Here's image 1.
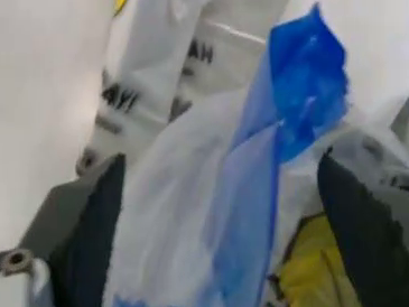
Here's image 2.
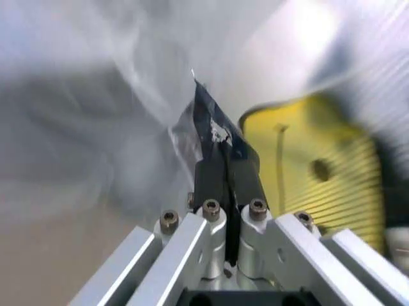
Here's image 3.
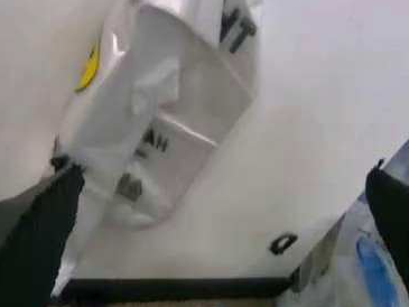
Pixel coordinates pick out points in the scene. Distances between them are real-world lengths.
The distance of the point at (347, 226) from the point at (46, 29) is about 65 centimetres.
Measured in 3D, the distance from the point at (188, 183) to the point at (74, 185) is 37 centimetres.
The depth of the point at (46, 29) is 33 centimetres.
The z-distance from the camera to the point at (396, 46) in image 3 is 50 centimetres.
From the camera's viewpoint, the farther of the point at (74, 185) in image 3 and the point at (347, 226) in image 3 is the point at (347, 226) in image 3.
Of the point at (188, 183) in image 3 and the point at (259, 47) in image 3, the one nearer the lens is the point at (259, 47) in image 3.
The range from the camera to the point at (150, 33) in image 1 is 32 centimetres.
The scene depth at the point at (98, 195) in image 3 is 38 centimetres.
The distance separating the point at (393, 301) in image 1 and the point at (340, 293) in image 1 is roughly 14 centimetres.
